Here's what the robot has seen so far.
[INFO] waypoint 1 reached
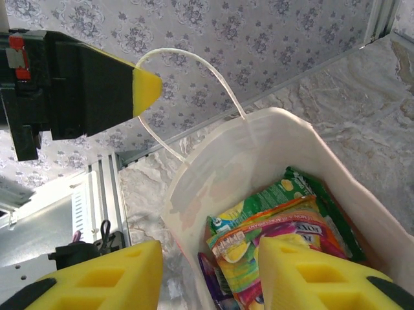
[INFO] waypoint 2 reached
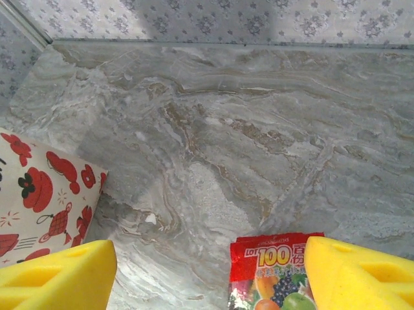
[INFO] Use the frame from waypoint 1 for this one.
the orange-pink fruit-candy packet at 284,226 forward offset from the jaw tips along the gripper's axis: 13.4 centimetres
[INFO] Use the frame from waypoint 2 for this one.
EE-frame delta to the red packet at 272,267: 8.0 centimetres right; 19.1 centimetres down; 15.6 centimetres forward
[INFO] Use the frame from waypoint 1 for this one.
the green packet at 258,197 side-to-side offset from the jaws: 6.4 centimetres right
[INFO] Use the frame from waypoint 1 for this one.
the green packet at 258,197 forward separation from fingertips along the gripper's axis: 19.5 centimetres
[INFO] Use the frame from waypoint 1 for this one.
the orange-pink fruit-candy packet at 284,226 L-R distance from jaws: 7.9 centimetres right
